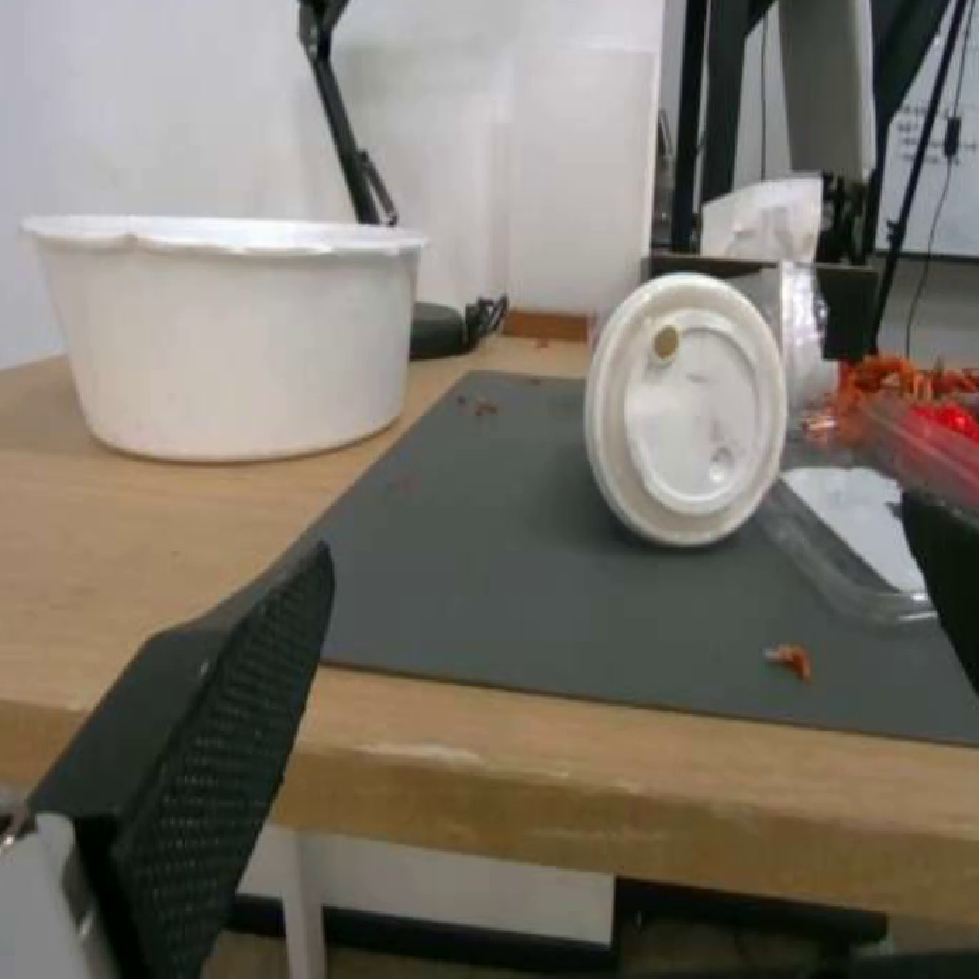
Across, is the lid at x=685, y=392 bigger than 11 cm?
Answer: no
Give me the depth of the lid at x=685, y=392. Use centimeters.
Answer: The depth is 28.9 cm.
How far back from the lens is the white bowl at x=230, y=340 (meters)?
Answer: Looks like 0.350 m.
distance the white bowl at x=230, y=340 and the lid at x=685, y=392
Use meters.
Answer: Straight line: 0.230 m.
